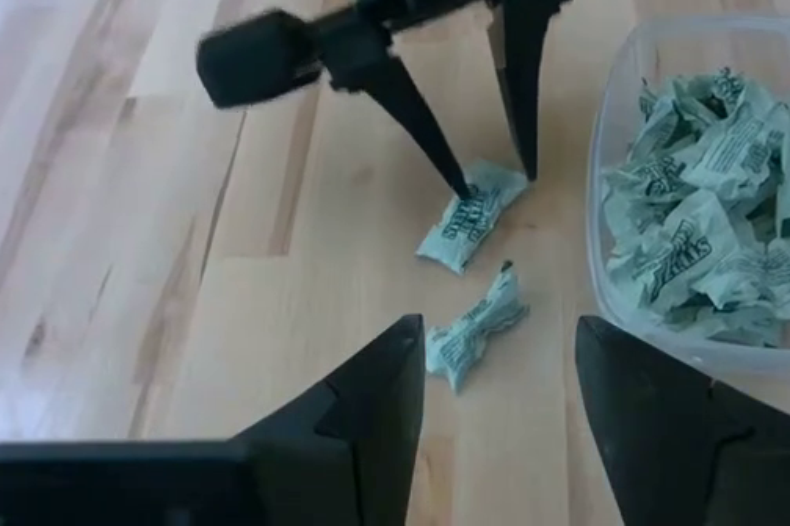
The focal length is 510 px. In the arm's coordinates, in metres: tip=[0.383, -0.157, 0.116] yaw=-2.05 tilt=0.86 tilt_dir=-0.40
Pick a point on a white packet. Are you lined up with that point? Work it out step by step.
White packet: pixel (453, 241)
Spot straight below the gripper: (506, 424)
Offset right in the picture: about -0.020 m
Offset up in the picture: about 0.077 m
Picture right, in the arm's axes = (cos(yaw), sin(yaw)) = (cos(-2.05), sin(-2.05)) = (-0.461, -0.887)
Picture up, in the arm's axes = (-sin(yaw), cos(yaw)) = (0.887, -0.461)
Move = offset right * picture right + offset up * picture up = -0.020 * (-0.461, -0.887) + 0.077 * (0.887, -0.461) = (0.078, -0.018) m
Target = tip + move = (0.383, -0.157) + (0.078, -0.018) = (0.461, -0.175) m
Length of the move = sqrt(0.078^2 + (-0.018)^2) = 0.080 m
Lined up (within 0.02 m)? 0.080 >= 0.02, so no
